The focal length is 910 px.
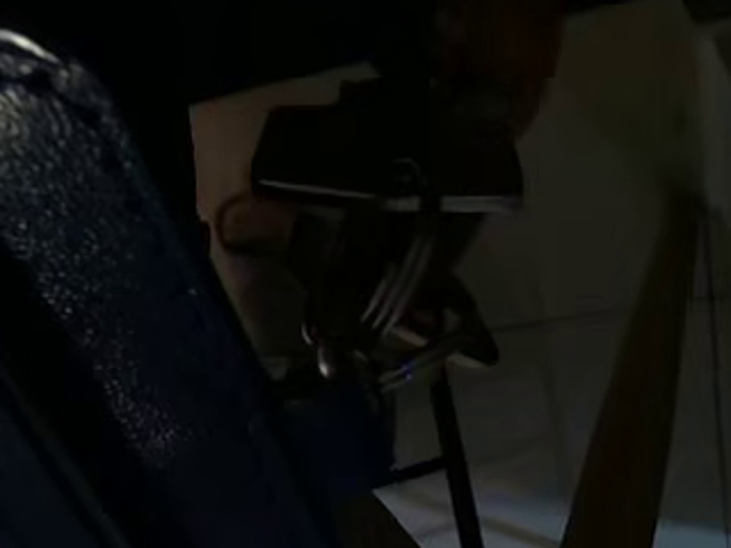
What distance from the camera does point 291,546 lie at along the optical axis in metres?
0.084

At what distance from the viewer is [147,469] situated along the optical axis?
0.078 m

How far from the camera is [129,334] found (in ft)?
0.237

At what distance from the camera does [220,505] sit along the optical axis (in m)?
0.081

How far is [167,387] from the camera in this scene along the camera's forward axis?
7.5 cm

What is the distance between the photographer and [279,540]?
3.27 inches

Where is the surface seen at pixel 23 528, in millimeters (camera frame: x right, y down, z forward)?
(-29, 22, 77)

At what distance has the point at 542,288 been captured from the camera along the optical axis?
0.887 meters

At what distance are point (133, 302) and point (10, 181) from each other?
0.012 metres

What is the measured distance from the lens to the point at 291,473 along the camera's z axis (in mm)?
80

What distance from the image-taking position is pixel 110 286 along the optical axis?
0.230ft

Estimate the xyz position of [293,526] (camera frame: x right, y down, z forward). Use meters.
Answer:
(-0.007, 0.023, 0.082)

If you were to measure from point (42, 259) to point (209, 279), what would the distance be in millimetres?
12

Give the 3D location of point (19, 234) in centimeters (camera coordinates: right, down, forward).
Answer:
(-2.6, -0.3, 6.8)
